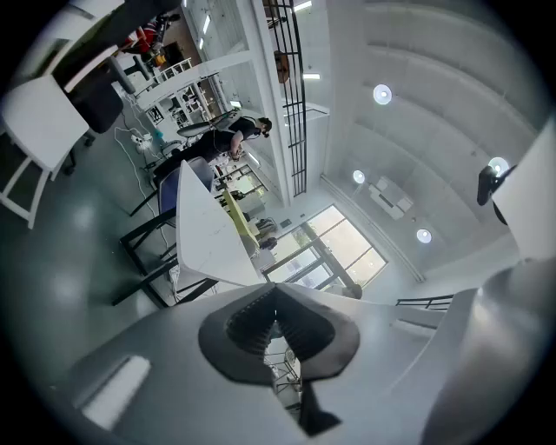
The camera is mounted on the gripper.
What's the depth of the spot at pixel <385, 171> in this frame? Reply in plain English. The spot at pixel <385, 171> lies at roughly 3.69 m from the camera.
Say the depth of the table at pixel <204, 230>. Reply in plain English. From where the picture was taken, the table at pixel <204, 230> is about 0.48 m away.
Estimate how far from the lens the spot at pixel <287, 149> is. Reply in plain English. The spot at pixel <287, 149> appears at a camera distance of 3.55 m.
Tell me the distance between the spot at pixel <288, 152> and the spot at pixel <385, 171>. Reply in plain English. Going straight from the spot at pixel <288, 152> to the spot at pixel <385, 171> covers 3.43 m.
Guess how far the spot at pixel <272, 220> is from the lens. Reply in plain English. The range from the camera to the spot at pixel <272, 220> is 5.28 m.
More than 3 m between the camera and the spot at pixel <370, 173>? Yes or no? Yes
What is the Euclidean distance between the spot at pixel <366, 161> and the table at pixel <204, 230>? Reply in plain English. The segment joining the spot at pixel <366, 161> and the table at pixel <204, 230> has a length of 5.67 m.
